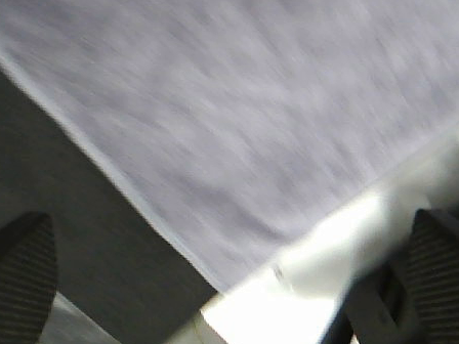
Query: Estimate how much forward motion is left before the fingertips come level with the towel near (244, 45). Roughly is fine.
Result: roughly 0.11 m
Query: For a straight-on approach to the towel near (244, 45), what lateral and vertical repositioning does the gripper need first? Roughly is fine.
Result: right 0.01 m; up 0.02 m
